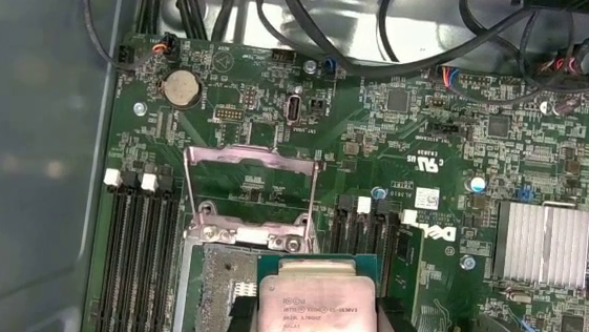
**Is the finned silver heatsink at (543, 240) over 9 cm wide? True or false?**
False.

**Compared to the finned silver heatsink at (543, 240), which way vertically is the motherboard at (407, 172) in the image, down or up?**
Up.

**Reply with right or left: which side of the motherboard at (407, 172) is the finned silver heatsink at (543, 240) on in the image?**
Right.

